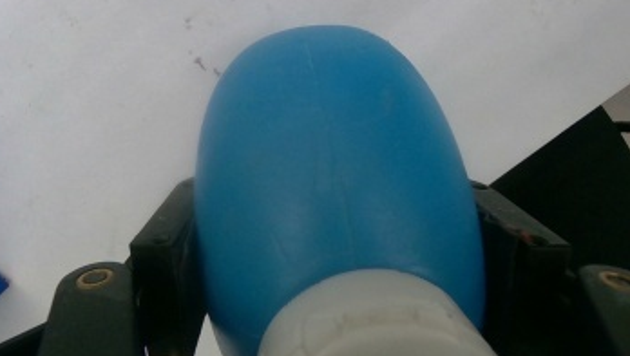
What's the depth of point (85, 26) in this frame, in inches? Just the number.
7
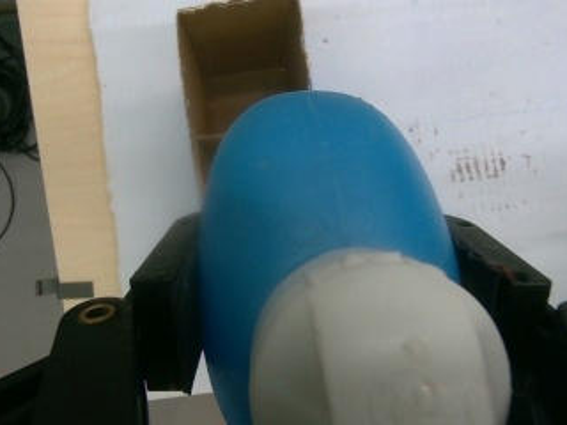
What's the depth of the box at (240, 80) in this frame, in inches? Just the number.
18
